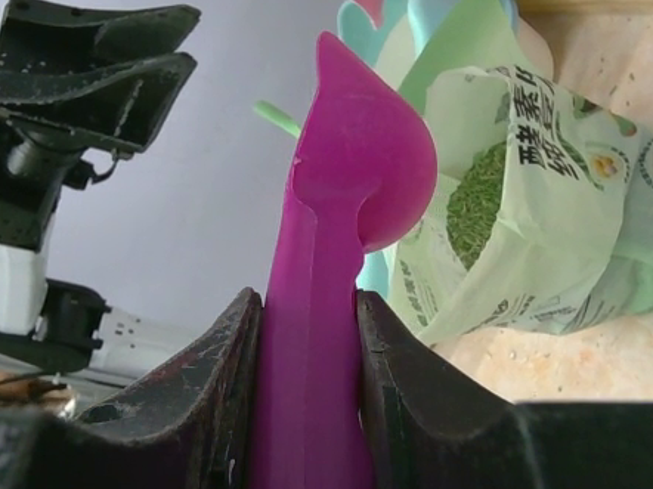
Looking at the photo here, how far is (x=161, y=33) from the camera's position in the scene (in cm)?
36.7

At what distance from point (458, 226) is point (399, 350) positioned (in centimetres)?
33.9

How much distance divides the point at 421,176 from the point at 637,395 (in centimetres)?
34.3

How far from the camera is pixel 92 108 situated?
361 millimetres

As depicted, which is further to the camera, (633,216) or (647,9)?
(647,9)

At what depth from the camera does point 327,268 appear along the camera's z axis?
13.8cm

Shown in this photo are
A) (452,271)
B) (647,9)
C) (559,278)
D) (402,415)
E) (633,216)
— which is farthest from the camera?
(647,9)

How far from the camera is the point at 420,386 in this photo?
0.085 meters

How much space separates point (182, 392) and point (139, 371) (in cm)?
68.0

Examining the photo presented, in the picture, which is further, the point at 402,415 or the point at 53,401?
the point at 53,401

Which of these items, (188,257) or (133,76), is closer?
(133,76)

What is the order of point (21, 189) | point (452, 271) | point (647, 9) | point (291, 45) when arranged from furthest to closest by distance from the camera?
1. point (291, 45)
2. point (647, 9)
3. point (21, 189)
4. point (452, 271)

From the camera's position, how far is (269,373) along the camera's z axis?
0.115 meters

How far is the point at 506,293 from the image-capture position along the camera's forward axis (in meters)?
0.317

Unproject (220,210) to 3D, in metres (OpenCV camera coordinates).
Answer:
(-0.186, -0.061, 1.024)

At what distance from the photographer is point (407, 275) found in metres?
0.383

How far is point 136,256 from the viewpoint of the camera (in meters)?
1.011

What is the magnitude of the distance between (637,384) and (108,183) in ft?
2.667

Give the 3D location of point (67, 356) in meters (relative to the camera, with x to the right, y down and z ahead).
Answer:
(-0.298, 0.129, 0.669)

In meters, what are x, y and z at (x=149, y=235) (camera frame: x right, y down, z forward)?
(-0.305, -0.016, 1.004)

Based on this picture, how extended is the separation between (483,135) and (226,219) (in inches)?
29.09

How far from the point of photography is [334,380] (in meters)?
0.114

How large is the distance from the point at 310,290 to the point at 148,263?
0.944 meters
